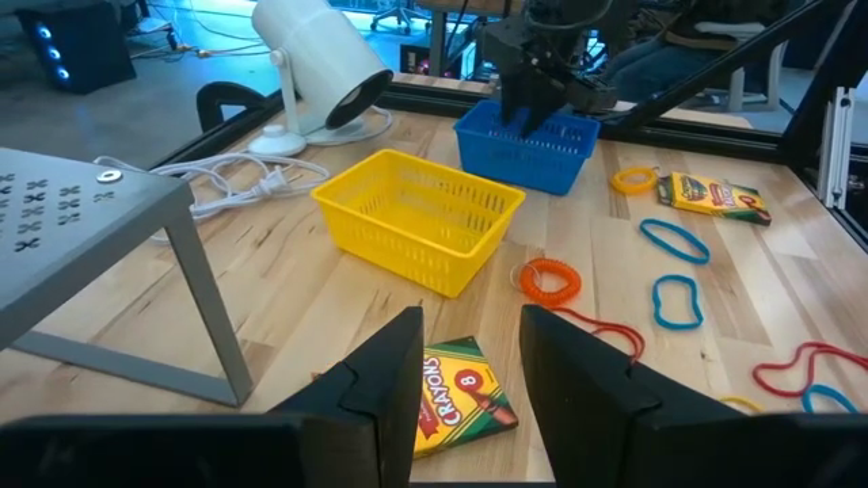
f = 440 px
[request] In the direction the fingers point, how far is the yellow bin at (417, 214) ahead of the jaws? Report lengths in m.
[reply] 0.333 meters
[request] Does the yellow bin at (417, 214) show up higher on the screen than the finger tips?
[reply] yes
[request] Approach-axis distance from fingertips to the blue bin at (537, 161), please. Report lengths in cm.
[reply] 39.0 centimeters
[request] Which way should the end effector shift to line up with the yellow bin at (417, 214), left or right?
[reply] left
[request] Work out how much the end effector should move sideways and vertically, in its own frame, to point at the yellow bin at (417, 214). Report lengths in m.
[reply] left: 0.031 meters, down: 0.065 meters
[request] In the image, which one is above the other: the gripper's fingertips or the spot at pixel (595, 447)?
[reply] the gripper's fingertips
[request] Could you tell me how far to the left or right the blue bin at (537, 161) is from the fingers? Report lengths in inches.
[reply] right: 3.9 inches
